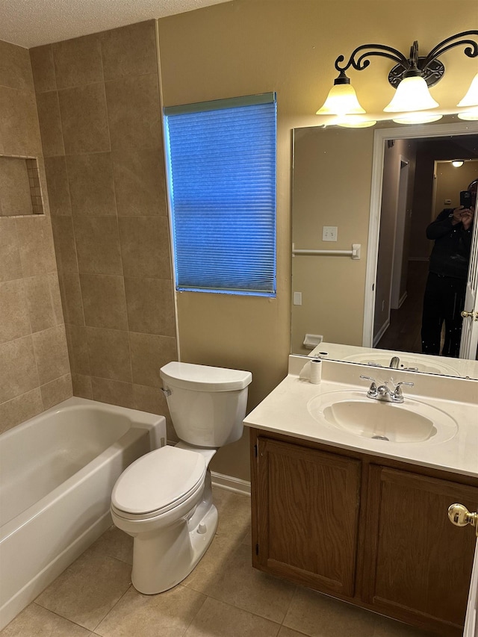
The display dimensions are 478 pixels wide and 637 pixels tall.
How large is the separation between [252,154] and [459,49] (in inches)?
34.5

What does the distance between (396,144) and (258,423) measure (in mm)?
1230

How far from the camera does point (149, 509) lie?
67.1 inches

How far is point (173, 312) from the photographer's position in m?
2.38

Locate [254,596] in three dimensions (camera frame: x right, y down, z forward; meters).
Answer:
(0.06, 1.17, 1.85)

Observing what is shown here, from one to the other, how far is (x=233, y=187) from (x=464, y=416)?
4.60 feet

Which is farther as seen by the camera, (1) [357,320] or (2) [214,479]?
(2) [214,479]

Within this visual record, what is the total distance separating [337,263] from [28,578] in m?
1.87

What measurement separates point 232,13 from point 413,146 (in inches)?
38.1

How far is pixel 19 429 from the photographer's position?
244 centimetres

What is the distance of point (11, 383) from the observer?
8.09 ft

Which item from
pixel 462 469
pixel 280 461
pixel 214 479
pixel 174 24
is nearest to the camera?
pixel 462 469

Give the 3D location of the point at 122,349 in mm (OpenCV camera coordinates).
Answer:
(-697, 187, 2609)

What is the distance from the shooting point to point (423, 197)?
1757 mm

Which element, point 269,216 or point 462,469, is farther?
point 269,216

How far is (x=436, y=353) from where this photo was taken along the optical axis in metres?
1.84

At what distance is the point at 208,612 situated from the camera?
5.83 feet

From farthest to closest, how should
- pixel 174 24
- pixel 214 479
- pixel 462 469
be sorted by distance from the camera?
pixel 214 479 > pixel 174 24 > pixel 462 469

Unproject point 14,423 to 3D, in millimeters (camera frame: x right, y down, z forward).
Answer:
(-1280, 601, 2496)

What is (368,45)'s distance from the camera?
5.37ft

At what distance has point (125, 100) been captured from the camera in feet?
7.23

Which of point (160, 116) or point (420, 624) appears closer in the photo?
point (420, 624)

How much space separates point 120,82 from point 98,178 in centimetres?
50
